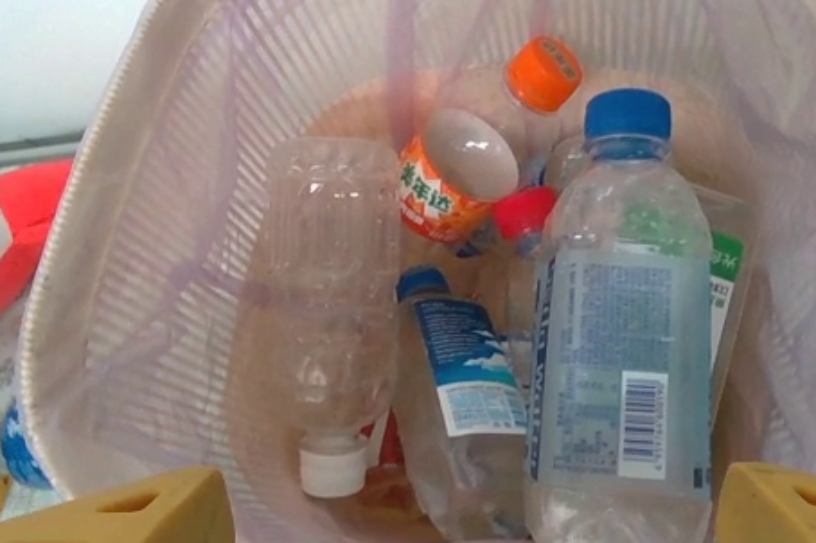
Shift the hand to face the blue cap located at (x=628, y=115): how much over and up or down (mm)?

56 mm to the right and 0 mm up

Is the pink-lined bin located at (x=45, y=301) to the gripper's left or to its right?

Left

How far ahead of your fingertips is the pink-lined bin located at (x=45, y=301), counting only the way the gripper faces (mm)?

Roughly 113 mm

How far is the blue cap located at (x=628, y=115) from where the picture was taken (mm)?

Roughly 255 mm

